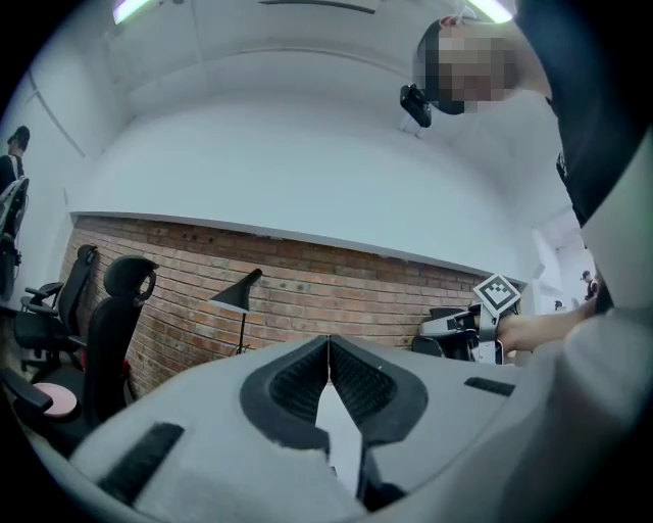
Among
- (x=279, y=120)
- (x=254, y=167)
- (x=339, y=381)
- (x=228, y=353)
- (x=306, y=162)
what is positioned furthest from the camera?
(x=279, y=120)

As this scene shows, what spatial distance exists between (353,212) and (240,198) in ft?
1.90

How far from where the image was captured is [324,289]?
0.76m

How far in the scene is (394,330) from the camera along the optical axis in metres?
0.76

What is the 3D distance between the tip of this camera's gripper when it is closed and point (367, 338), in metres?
0.73

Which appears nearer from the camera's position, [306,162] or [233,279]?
[233,279]

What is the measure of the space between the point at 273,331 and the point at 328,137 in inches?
50.43

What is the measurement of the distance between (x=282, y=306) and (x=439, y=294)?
0.97 meters

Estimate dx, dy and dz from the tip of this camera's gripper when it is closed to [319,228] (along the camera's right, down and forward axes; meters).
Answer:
(-0.042, -0.202, 0.594)

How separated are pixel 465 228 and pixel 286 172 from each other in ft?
4.37

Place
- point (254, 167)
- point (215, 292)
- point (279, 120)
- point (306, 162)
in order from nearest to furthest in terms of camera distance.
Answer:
point (215, 292), point (254, 167), point (306, 162), point (279, 120)

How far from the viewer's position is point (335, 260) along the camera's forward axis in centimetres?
82.0

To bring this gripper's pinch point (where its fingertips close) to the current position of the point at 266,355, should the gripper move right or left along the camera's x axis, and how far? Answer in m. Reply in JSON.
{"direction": "left", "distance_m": 0.042}

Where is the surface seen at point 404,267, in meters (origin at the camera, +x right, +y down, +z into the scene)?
(0.475, 0.043, 0.885)

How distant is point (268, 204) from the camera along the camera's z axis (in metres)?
0.70

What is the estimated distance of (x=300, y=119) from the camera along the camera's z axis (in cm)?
97.7

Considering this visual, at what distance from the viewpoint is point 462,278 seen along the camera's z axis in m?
0.96

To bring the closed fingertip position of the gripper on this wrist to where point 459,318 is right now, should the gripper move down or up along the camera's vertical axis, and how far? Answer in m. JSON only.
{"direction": "down", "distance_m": 0.049}

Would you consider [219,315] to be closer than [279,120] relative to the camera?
Yes

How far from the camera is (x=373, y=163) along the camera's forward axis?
3.054 ft

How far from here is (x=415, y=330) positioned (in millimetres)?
775

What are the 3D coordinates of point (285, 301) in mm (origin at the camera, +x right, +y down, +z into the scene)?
(-202, 201, 712)

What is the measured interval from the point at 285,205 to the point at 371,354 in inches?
29.32

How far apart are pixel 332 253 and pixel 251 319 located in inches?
20.63

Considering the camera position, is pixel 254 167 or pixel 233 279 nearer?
pixel 233 279

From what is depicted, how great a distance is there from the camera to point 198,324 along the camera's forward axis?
0.60 metres

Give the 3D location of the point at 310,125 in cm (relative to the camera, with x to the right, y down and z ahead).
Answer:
(-12.8, -104.9, 96.5)
